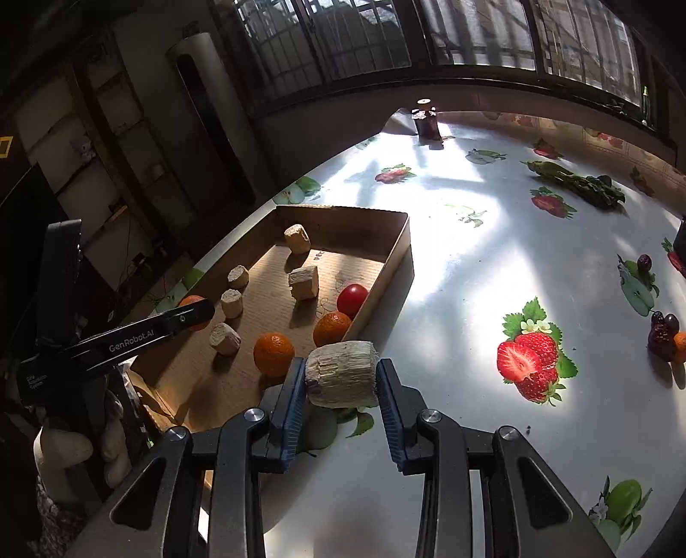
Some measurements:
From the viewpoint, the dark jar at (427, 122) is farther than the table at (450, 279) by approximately 26.5 centimetres.
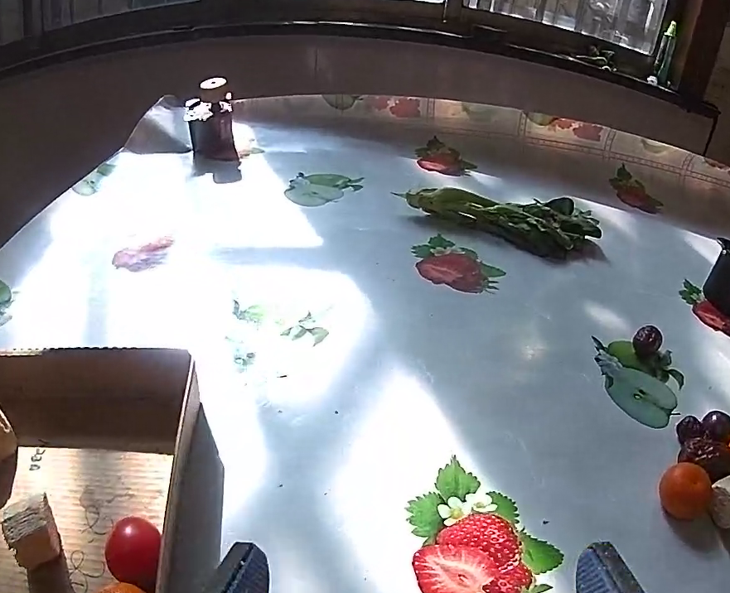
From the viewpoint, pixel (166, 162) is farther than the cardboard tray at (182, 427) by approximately 37.4 centimetres.
